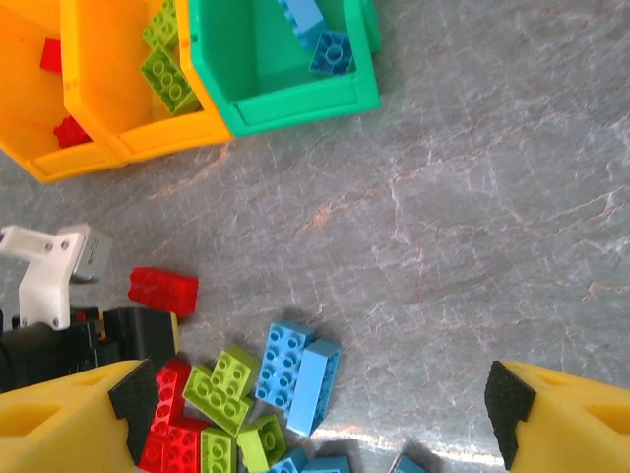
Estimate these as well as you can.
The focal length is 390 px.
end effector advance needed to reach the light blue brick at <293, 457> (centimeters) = 13
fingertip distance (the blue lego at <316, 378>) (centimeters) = 20
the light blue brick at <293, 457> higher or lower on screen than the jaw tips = lower
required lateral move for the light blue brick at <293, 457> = left
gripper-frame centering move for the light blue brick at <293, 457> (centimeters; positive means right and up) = (-2, -22)
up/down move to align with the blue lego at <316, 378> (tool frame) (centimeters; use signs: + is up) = -15
